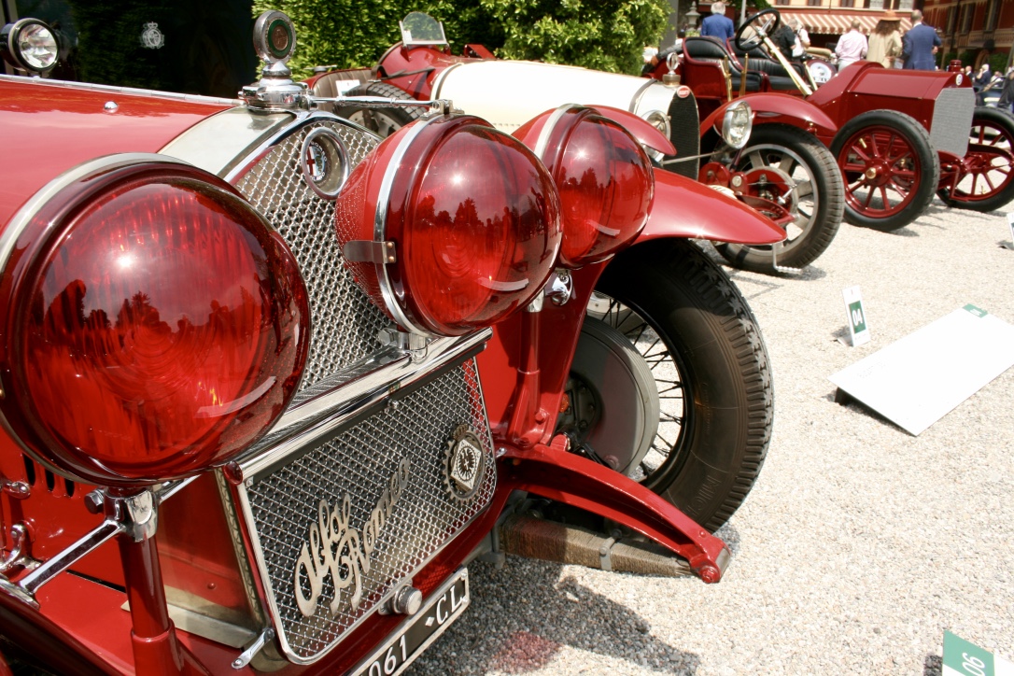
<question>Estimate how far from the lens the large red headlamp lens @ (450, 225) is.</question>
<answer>roughly 4.1 feet</answer>
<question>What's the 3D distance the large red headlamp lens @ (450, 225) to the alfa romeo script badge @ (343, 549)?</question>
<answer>roughly 1.4 feet</answer>
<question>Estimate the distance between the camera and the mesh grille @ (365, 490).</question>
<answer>roughly 4.7 feet</answer>
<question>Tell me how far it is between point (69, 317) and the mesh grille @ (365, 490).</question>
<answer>roughly 1.8 feet</answer>
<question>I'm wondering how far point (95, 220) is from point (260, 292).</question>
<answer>roughly 0.5 feet</answer>
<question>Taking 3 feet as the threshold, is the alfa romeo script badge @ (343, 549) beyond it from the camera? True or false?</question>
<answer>true</answer>
